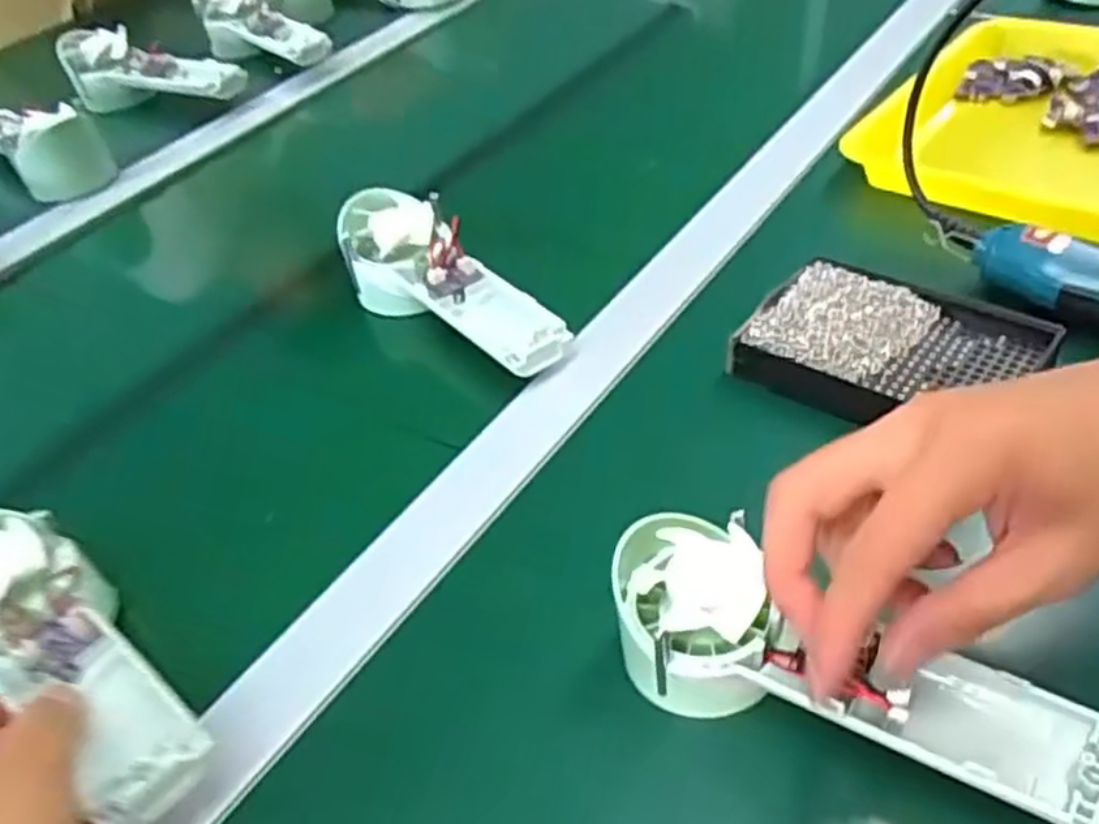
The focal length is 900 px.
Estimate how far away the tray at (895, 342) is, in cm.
45.5
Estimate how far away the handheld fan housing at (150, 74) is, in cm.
77.0
